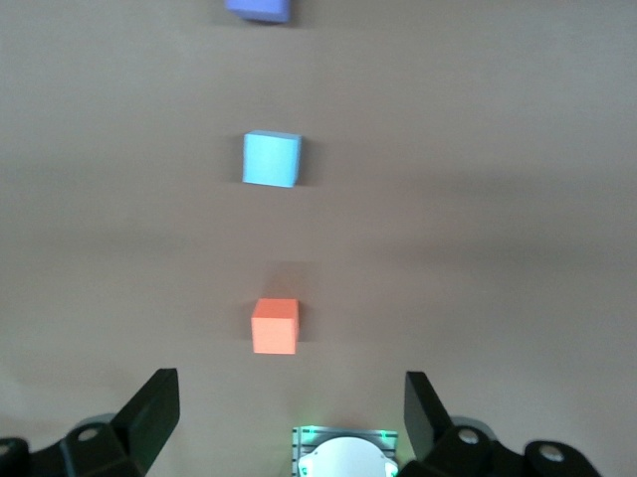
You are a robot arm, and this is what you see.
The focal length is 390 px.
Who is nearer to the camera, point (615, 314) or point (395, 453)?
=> Point (615, 314).
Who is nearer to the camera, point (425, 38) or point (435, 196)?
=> Point (425, 38).
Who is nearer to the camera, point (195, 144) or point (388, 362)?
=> Point (195, 144).
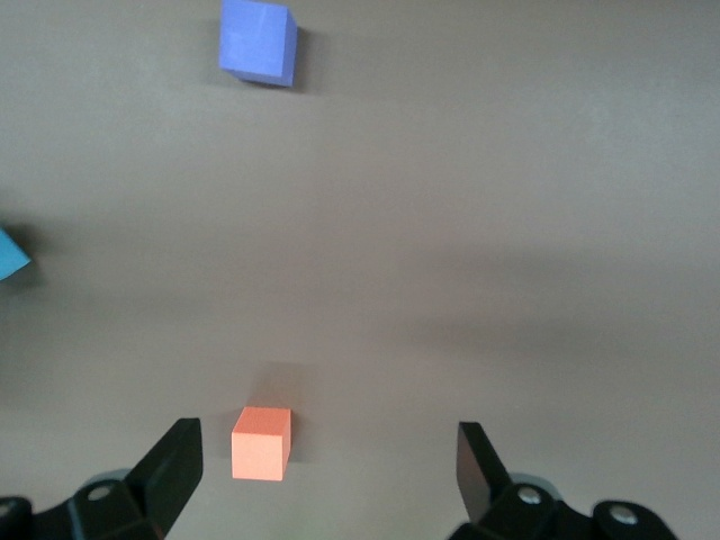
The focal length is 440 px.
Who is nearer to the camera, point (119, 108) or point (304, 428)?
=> Point (119, 108).
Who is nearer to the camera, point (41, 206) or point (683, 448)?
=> Point (41, 206).
